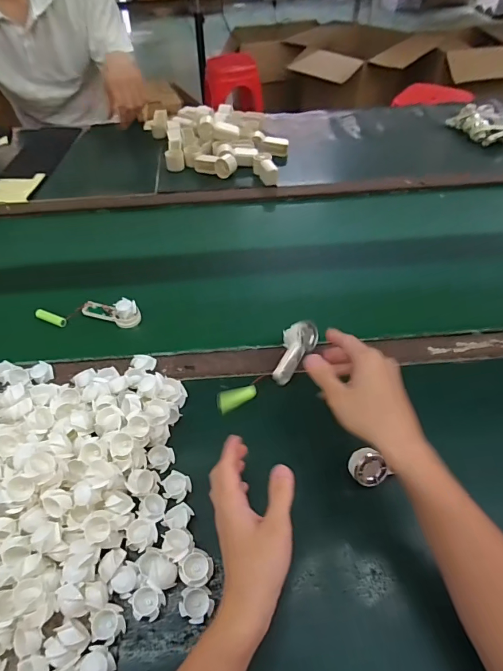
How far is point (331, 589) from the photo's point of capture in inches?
14.15

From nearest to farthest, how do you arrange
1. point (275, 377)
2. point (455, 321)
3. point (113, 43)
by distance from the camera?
point (275, 377) < point (113, 43) < point (455, 321)

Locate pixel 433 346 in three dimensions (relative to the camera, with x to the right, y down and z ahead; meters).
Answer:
(0.254, 0.023, 0.577)

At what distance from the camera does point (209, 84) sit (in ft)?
8.34

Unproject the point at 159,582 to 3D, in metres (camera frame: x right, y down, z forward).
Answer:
(-0.089, 0.239, 0.345)

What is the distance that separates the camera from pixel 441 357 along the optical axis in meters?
0.56

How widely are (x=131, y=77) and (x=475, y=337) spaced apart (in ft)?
3.00

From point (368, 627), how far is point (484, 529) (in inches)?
5.70

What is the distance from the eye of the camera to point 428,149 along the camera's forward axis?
1.22 m

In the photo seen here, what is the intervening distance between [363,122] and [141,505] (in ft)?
3.78

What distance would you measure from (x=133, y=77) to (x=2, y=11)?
14.20 inches

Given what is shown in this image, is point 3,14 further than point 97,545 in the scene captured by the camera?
Yes

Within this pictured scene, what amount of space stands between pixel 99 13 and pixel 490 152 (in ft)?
3.38

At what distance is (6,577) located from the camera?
13.50 inches

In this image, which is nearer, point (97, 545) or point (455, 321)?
point (97, 545)

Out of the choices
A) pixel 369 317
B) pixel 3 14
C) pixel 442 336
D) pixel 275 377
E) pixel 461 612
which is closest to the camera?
pixel 461 612

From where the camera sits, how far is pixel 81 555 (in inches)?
13.59

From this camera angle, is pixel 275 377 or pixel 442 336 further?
pixel 442 336

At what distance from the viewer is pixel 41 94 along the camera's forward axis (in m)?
1.13

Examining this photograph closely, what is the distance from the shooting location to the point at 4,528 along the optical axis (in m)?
0.35

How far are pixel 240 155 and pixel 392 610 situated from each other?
0.88 m

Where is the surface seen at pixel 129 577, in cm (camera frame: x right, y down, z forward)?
(-12.1, 24.0, 35.4)

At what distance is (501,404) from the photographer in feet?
1.79
